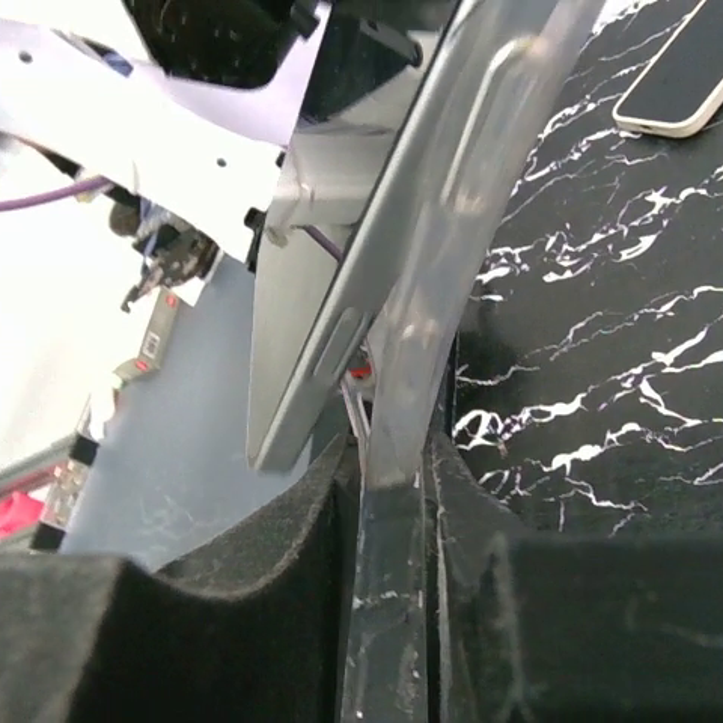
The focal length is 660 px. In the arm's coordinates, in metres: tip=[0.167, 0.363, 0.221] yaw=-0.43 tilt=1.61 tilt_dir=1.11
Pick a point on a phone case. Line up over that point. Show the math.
Phone case: at (633, 124)
Going straight down, the gripper lands at: (686, 673)
Gap right in the picture ≈ 0.072 m (measured in the arm's xy plane; from this camera angle, the point appears left of the landing spot)
Gap up in the picture ≈ 0.345 m
Picture right, in the arm's axes = (cos(yaw), sin(yaw)) = (cos(-0.43), sin(-0.43)) = (0.909, -0.417)
Picture up, in the arm's axes = (-sin(yaw), cos(yaw)) = (0.417, 0.909)
Move = gap right * picture right + gap up * picture up = 0.072 * (0.909, -0.417) + 0.345 * (0.417, 0.909) = (0.209, 0.284) m
Goal = tip + move = (0.167, 0.363) + (0.209, 0.284) = (0.376, 0.647) m
Length of the move = sqrt(0.209^2 + 0.284^2) = 0.353 m
Already lined up (within 0.02 m)? 0.353 >= 0.02, so no
